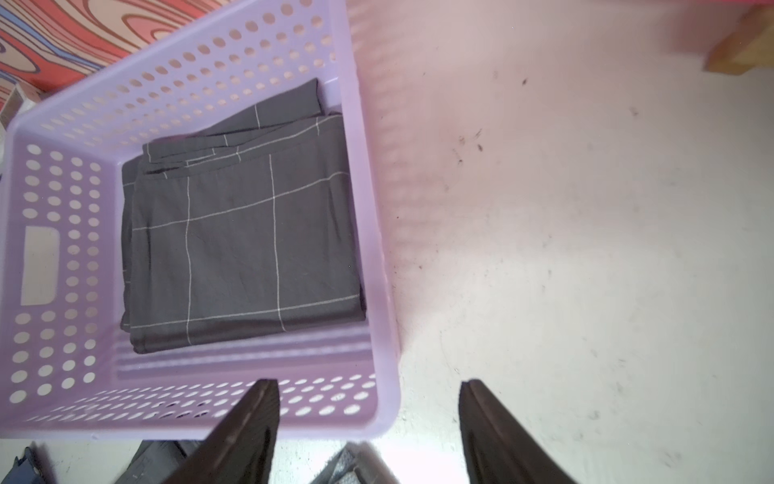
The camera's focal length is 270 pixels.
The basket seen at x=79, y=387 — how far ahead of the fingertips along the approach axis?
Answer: Around 4.3in.
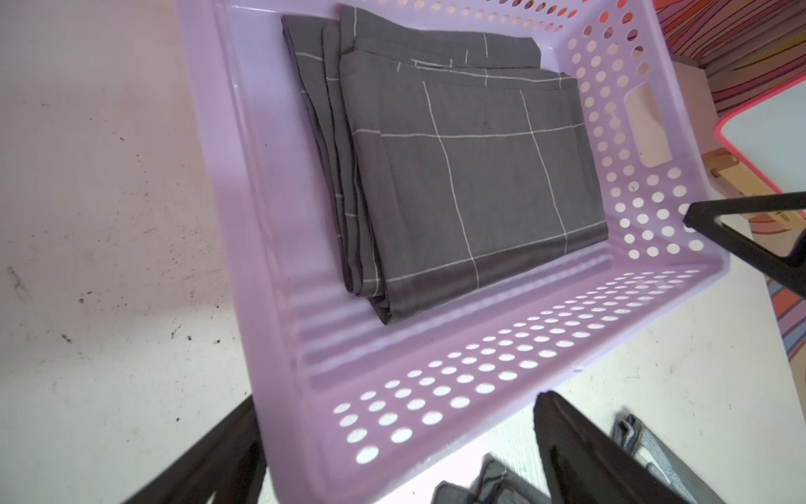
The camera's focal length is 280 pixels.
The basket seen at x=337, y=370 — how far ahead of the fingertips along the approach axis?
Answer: Around 2.2in.
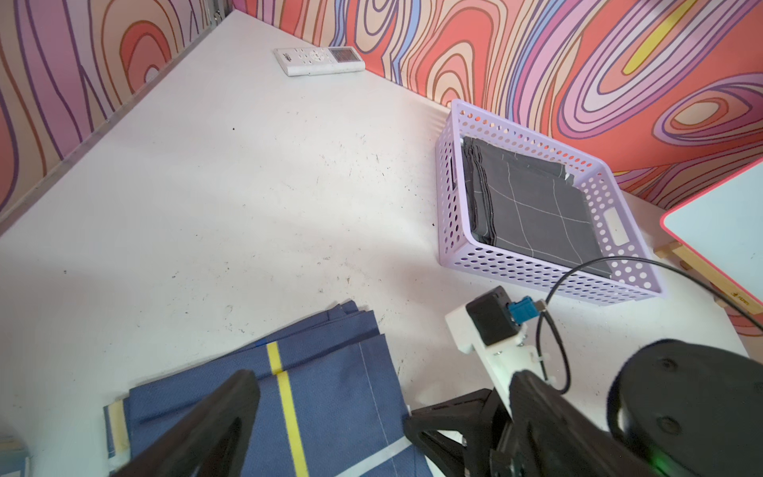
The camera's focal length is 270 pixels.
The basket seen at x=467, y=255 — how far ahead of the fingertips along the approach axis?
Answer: Around 8.8in.
